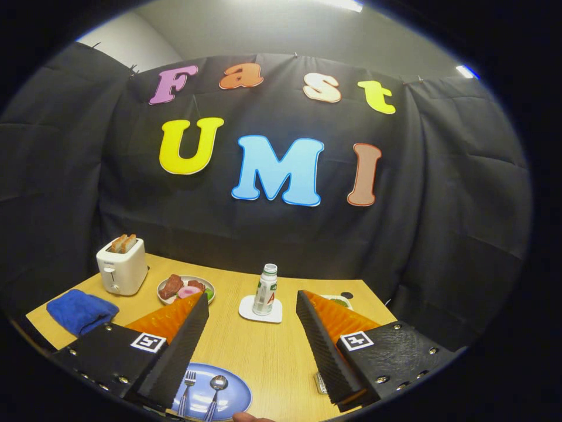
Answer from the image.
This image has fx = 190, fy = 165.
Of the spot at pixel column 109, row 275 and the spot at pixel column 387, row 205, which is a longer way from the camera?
The spot at pixel column 387, row 205.

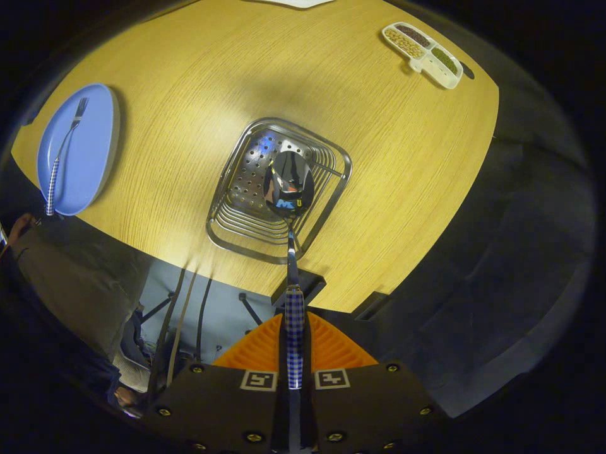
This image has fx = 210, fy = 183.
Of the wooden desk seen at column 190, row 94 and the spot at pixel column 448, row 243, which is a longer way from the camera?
The spot at pixel column 448, row 243.

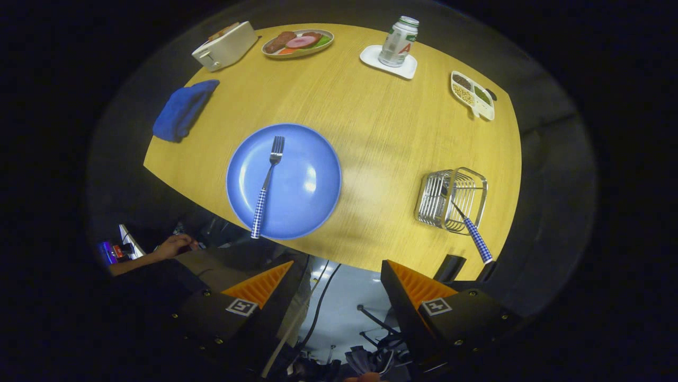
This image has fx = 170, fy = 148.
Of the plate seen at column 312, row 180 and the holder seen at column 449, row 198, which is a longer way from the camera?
The plate.

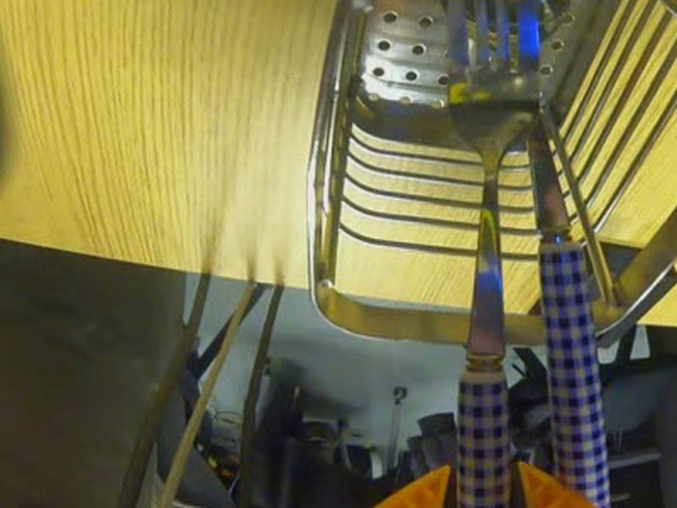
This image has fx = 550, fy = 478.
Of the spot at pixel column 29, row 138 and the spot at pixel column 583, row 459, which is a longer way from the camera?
The spot at pixel column 29, row 138.

